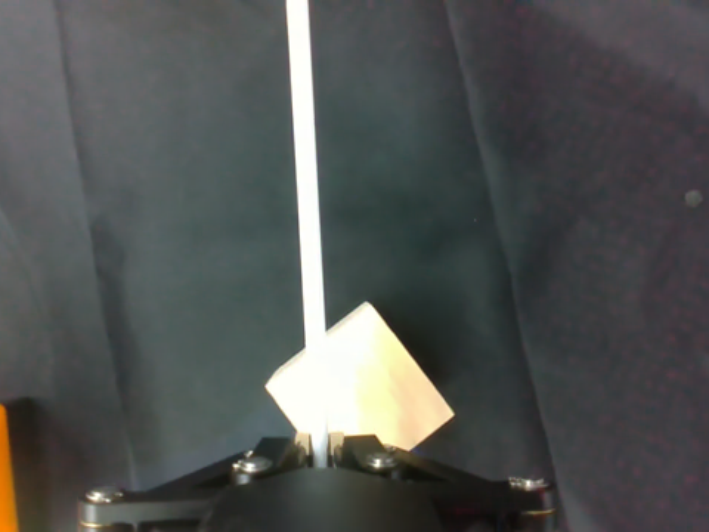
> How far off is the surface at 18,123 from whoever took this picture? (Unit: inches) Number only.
13.6
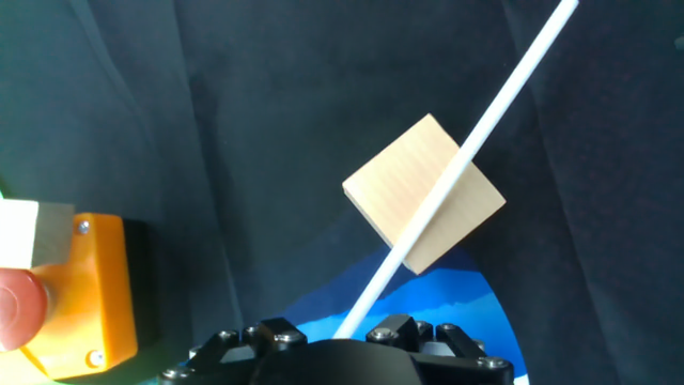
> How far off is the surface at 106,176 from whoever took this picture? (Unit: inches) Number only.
12.0
